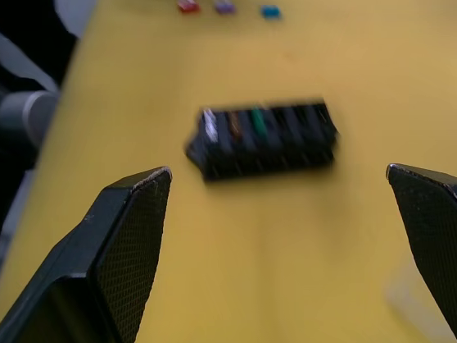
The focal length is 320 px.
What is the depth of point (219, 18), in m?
0.305
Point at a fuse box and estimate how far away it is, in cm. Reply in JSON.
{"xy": [264, 145], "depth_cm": 20.2}
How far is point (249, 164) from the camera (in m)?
0.209
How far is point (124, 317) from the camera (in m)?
0.066
